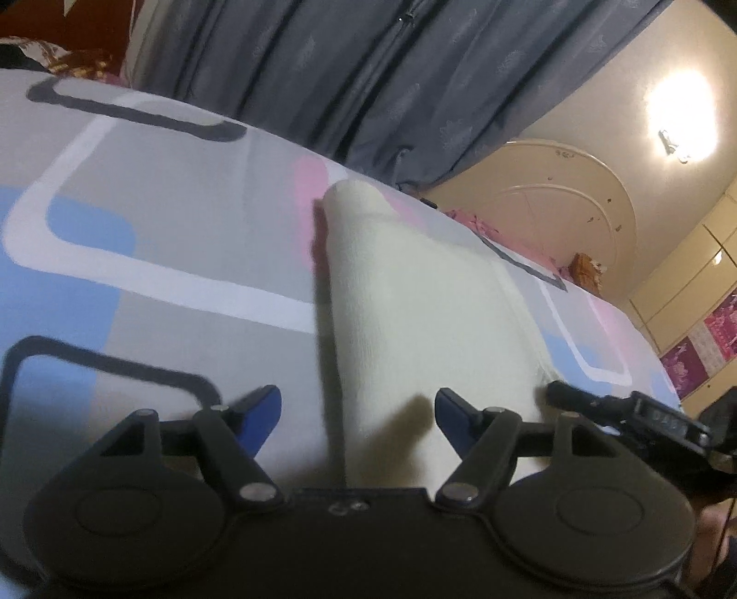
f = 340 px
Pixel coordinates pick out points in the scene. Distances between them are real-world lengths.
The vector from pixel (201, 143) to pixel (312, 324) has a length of 18.8 cm.
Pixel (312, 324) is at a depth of 18.2 cm.
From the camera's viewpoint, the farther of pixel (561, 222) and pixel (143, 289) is pixel (561, 222).
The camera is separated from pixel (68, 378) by 9.5 cm.
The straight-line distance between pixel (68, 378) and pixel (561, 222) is 187.8 cm.
